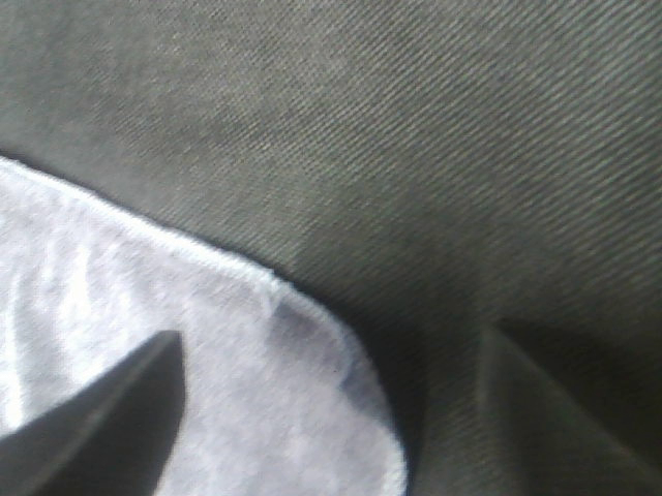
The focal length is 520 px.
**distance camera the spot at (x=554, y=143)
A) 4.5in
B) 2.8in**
A

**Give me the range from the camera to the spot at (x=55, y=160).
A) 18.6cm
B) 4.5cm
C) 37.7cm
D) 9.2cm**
A

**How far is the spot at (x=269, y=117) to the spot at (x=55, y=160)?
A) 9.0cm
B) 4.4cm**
A

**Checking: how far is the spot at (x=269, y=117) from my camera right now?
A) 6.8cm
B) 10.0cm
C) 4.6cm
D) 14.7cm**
D

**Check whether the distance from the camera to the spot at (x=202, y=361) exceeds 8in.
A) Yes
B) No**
B

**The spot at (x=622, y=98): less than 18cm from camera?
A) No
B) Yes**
B

